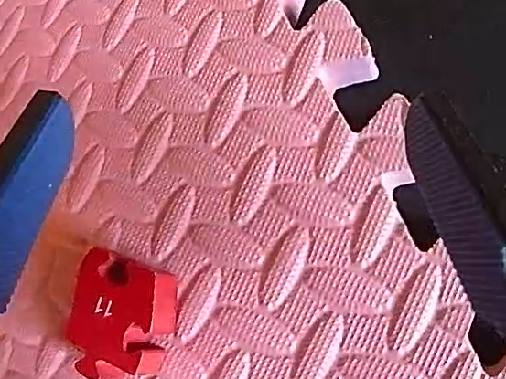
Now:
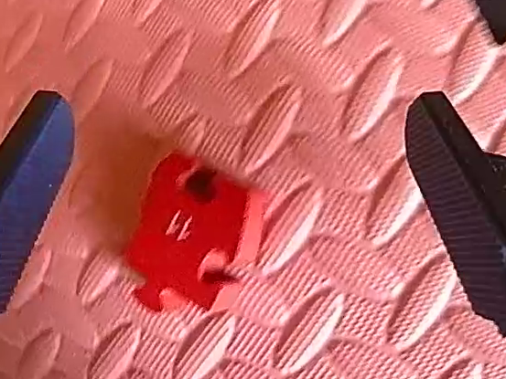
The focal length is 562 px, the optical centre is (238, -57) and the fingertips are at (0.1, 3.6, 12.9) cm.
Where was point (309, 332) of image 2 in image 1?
out of view
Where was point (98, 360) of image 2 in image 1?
out of view
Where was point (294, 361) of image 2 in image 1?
out of view
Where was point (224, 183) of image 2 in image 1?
[137, 269]
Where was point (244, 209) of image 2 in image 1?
[152, 288]
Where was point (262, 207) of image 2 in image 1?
[172, 288]
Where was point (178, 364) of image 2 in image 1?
out of view
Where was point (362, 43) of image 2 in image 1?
[242, 144]
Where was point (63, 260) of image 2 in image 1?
[21, 347]
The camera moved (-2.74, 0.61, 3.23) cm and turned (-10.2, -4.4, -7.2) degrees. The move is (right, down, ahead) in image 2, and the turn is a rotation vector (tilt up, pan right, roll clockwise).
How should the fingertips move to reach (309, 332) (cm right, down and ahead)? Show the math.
In image 1: out of view, so can't triangulate
Depth by eye ~ 12.3 cm
Right of the camera ~ 1.9 cm
Down from the camera ~ 10.4 cm
Offset = (right, down, depth) - fingertips = (1.9, 10.4, 12.3) - (0.1, 3.6, 12.9) = (1.8, 6.8, -0.6) cm
Between the fingers? no
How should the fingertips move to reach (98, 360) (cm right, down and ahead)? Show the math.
In image 1: out of view, so can't triangulate
Depth by eye ~ 13.7 cm
Right of the camera ~ -4.4 cm
Down from the camera ~ 13.1 cm
Offset = (right, down, depth) - fingertips = (-4.4, 13.1, 13.7) - (0.1, 3.6, 12.9) = (-4.5, 9.5, 0.8) cm
Between the fingers? no
